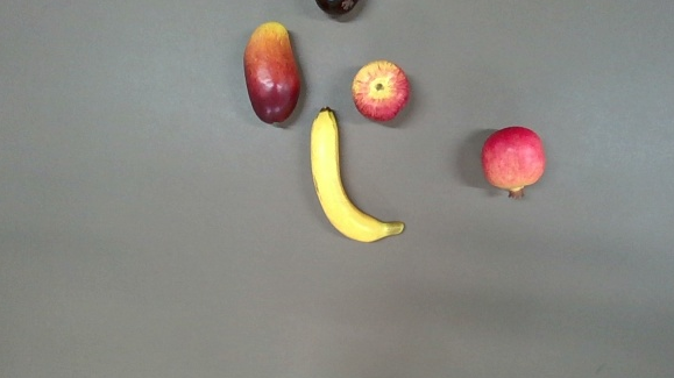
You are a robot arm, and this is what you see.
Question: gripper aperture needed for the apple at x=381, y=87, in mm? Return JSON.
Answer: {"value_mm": 70}

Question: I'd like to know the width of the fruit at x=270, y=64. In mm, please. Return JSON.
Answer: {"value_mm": 64}

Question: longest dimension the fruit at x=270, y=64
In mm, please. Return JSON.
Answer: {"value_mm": 117}

